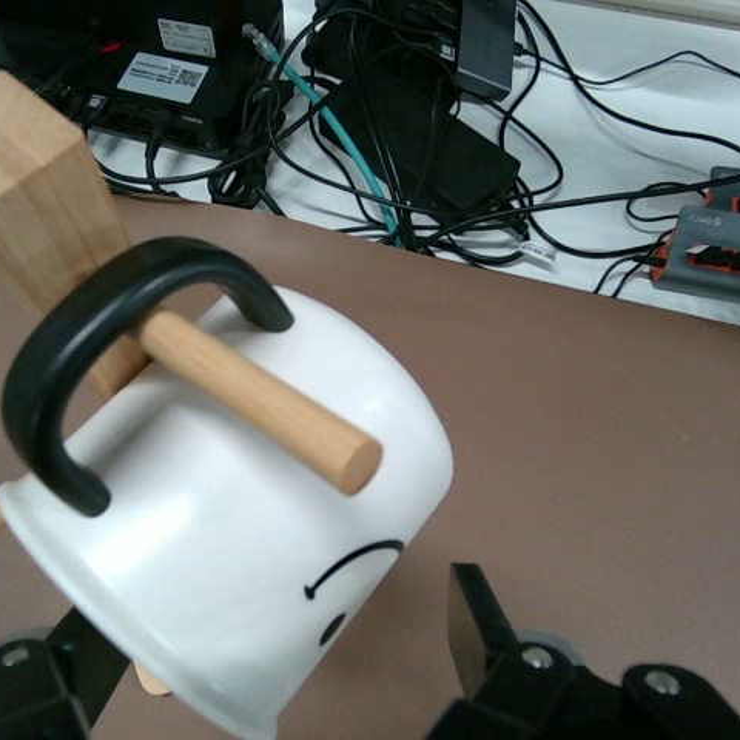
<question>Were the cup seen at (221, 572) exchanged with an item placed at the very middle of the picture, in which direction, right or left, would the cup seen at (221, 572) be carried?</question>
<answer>right</answer>
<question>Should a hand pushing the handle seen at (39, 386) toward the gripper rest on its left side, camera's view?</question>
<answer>yes</answer>
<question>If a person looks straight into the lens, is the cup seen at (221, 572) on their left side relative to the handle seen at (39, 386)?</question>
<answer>yes</answer>
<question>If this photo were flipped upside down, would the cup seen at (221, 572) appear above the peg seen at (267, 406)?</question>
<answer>yes</answer>
